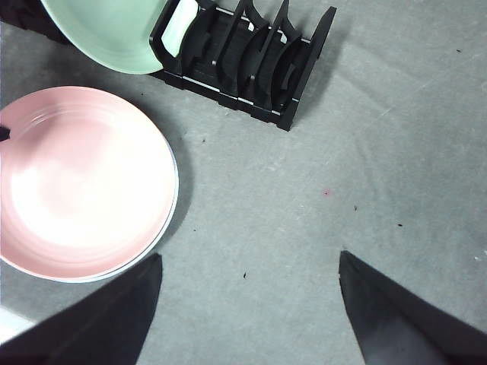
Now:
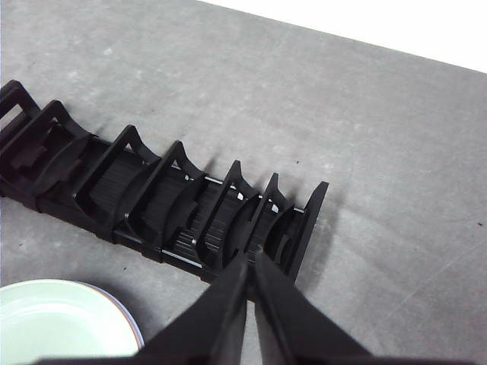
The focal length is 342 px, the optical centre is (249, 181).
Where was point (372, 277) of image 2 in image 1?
[356, 98]
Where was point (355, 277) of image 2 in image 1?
[342, 98]
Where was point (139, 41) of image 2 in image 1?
out of view
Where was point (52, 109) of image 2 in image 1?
out of view
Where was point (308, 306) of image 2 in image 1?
on the gripper
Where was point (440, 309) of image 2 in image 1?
[410, 121]
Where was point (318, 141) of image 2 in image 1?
out of view
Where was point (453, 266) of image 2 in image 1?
[427, 87]
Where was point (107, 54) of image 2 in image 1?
out of view
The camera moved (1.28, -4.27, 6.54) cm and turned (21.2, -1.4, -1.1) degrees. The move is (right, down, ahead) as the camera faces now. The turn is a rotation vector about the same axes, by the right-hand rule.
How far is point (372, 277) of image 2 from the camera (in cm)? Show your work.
Same point in image 1: (356, 98)
Lens distortion: small
With the camera's turn undone = (356, 98) rotated by (-21.2, 1.4, 1.1) degrees = (364, 228)
Shift in y = 228 − 277 = -49 px
Pixels from centre = 228 − 181 = 47 px
Depth = (focal length × move down − pixels from centre × move ahead) ÷ shift = (342 × (-4.27) − 47 × 6.54) ÷ (-49) = (-1460.34 − 307.38) ÷ (-49) = -1767.72 ÷ (-49) = 36.1 cm
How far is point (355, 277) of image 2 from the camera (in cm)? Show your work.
Same point in image 1: (342, 98)
Lens distortion: small
With the camera's turn undone = (342, 98) rotated by (-21.2, 1.4, 1.1) degrees = (350, 228)
Shift in y = 228 − 277 = -49 px
Pixels from centre = 228 − 181 = 47 px
Depth = (focal length × move down − pixels from centre × move ahead) ÷ shift = (342 × (-4.27) − 47 × 6.54) ÷ (-49) = (-1460.34 − 307.38) ÷ (-49) = -1767.72 ÷ (-49) = 36.1 cm
